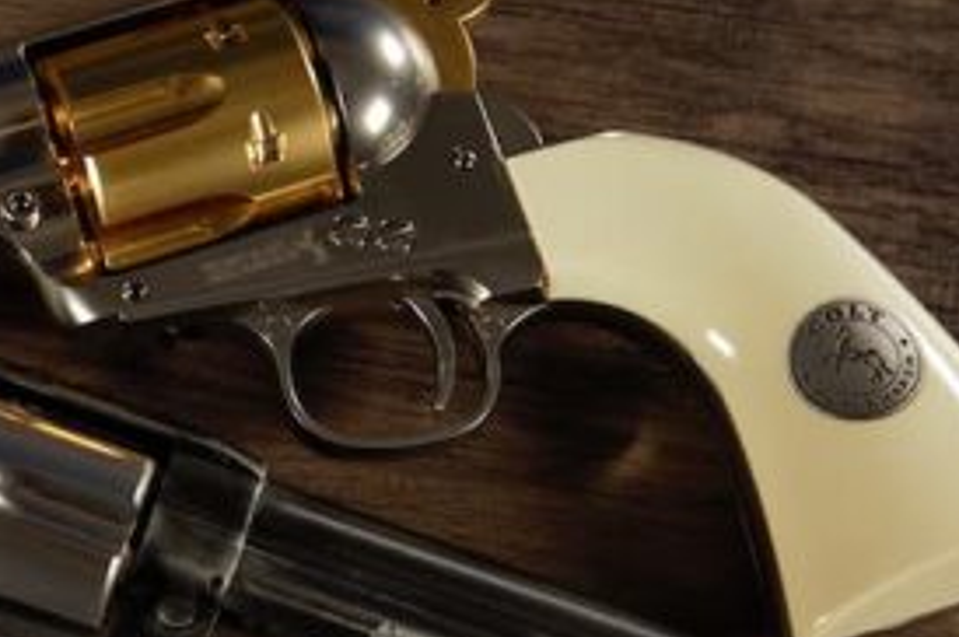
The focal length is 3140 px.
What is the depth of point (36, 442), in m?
0.445
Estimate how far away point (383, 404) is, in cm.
49.1
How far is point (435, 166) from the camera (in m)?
0.460
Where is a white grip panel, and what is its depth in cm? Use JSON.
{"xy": [799, 456], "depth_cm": 45.9}
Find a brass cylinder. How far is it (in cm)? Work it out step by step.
Location: (190, 131)
Edge pixels: (61, 162), (327, 96)
Size in pixels = √((327 - 61)² + (162 - 96)²) = 274 px
Physical size ≈ 4.0 cm
Distance from the camera = focal length × physical size / size in pixels = 3140 × 4.0 / 274 = 45.8 cm
